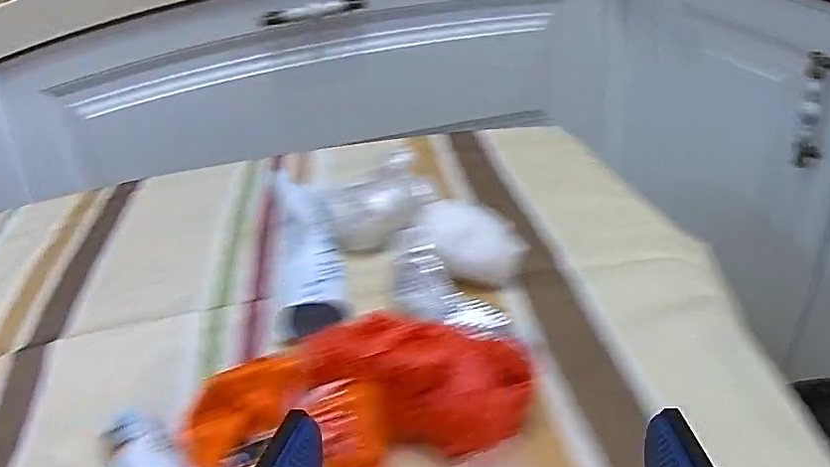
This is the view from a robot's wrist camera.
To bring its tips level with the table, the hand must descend eight centimetres.
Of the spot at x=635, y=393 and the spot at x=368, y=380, the spot at x=635, y=393 is lower.
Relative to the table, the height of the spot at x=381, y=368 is four centimetres.
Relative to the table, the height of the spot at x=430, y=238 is three centimetres.
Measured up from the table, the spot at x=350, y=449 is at three centimetres.
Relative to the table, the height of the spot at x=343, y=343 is four centimetres.
